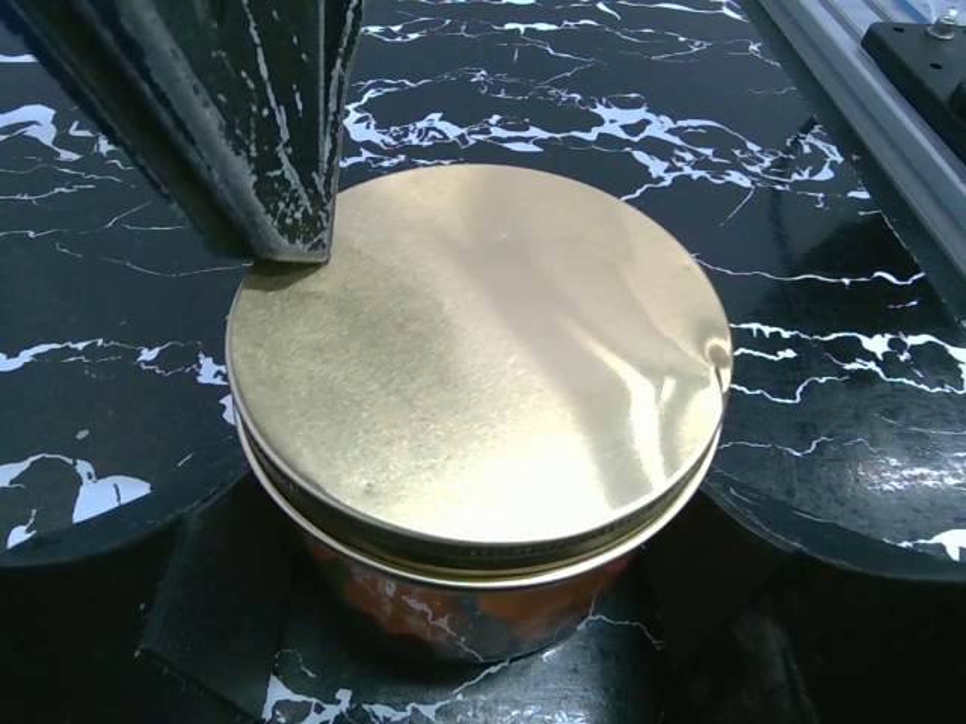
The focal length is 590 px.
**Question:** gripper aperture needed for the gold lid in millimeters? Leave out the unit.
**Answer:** 78

